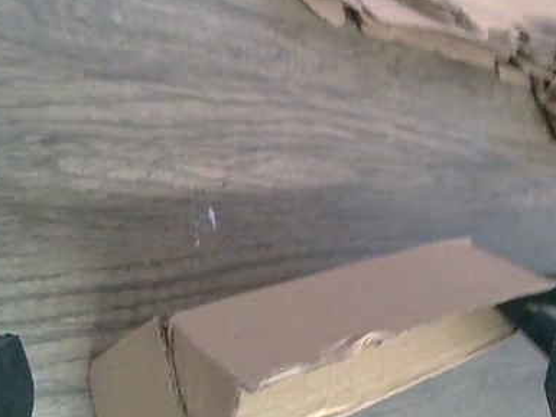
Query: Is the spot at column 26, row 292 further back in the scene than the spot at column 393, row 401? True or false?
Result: False
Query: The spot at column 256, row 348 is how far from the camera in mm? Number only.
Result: 181
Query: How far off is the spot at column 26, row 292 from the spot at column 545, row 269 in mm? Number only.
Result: 406
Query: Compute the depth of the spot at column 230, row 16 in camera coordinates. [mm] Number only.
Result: 361
